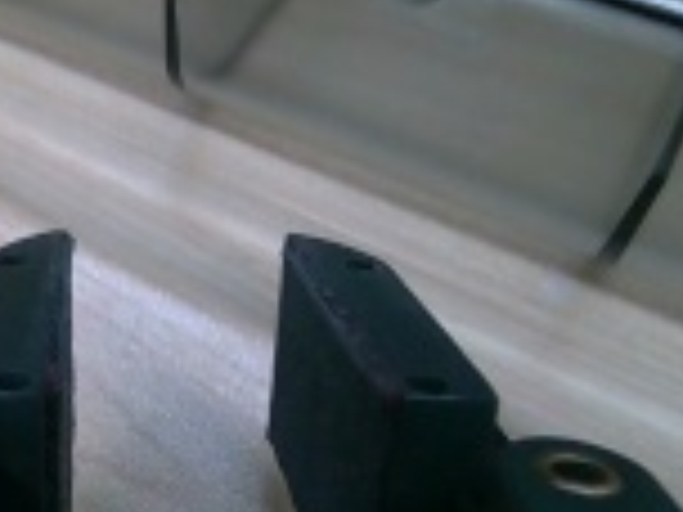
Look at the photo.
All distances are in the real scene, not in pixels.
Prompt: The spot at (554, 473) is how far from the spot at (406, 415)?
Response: 0.011 m

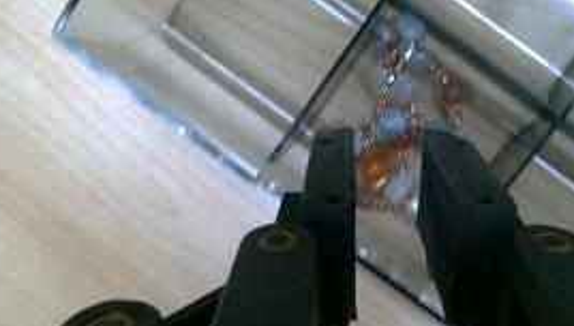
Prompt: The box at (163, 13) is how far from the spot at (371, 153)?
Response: 0.085 m

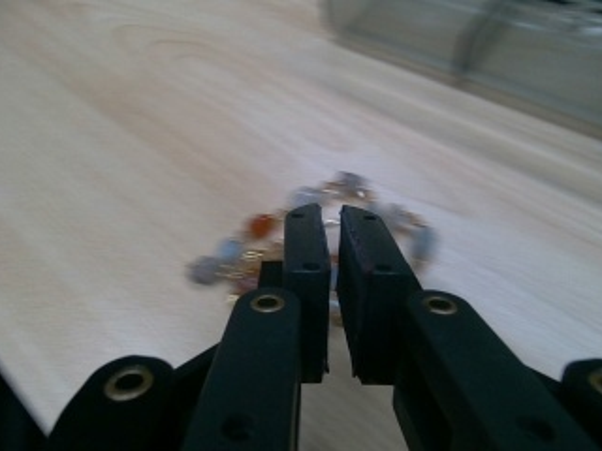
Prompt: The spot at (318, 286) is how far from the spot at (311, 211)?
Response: 0.026 m

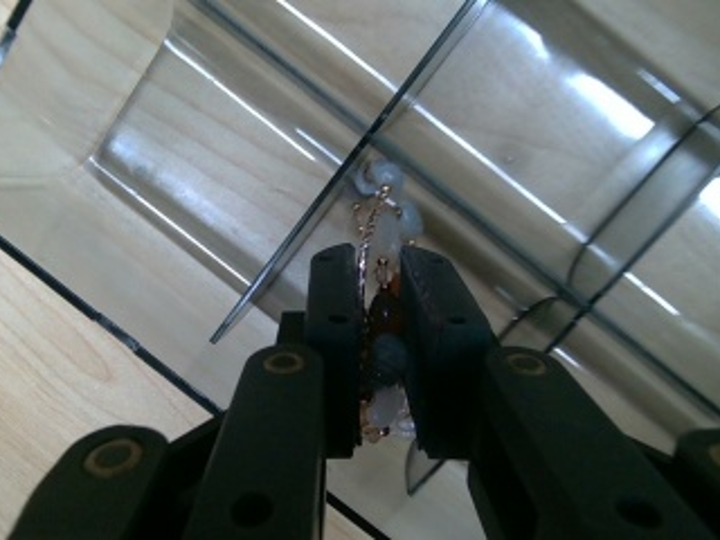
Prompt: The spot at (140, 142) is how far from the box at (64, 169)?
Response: 0.025 m

